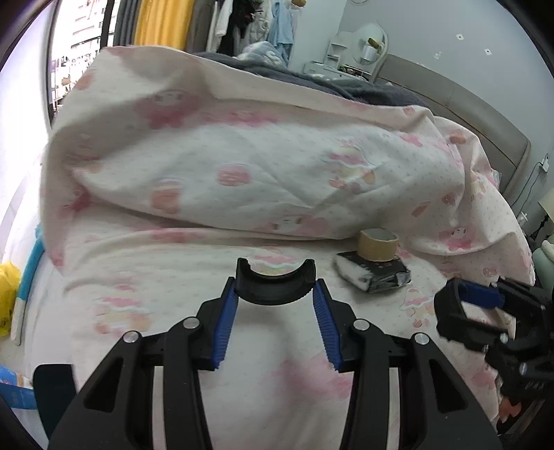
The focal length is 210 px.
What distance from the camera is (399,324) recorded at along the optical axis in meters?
0.164

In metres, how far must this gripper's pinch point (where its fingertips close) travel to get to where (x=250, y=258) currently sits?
0.060

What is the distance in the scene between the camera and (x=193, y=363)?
61mm

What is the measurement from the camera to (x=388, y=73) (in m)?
1.328

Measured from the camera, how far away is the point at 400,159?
0.621 feet

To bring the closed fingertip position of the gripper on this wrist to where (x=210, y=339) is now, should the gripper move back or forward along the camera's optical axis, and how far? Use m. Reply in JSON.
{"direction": "back", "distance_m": 0.059}

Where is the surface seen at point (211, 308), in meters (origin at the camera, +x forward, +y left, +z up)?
(0.090, 0.030, -0.036)

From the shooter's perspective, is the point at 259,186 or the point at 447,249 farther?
the point at 447,249

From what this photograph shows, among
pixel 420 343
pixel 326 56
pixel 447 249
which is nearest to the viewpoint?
pixel 420 343

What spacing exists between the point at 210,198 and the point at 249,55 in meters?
0.535

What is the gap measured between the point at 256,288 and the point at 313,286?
0.112 feet

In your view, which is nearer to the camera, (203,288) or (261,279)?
(261,279)

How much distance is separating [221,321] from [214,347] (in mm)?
15

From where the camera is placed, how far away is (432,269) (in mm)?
237

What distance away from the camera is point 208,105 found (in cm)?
20.1

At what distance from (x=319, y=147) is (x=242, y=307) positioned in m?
0.152

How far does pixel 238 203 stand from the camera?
17.7 cm

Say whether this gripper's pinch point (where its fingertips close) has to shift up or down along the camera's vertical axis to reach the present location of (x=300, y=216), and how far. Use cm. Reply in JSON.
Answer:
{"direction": "up", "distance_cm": 4.7}

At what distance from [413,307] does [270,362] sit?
159mm

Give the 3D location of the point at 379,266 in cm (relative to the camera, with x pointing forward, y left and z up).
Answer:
(18.3, -9.9, -3.5)

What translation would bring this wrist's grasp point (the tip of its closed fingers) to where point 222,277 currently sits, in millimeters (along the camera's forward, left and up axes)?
(35, 42, -4)

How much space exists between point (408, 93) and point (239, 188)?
35.4 centimetres

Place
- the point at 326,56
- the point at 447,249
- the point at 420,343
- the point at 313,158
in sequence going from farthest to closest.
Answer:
the point at 326,56 → the point at 447,249 → the point at 313,158 → the point at 420,343

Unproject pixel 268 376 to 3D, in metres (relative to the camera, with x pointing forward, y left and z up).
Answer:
(0.115, 0.004, -0.095)

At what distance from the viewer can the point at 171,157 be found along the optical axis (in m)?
0.171

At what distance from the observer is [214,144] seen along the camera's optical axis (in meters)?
0.177

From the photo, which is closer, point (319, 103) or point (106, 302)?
point (106, 302)
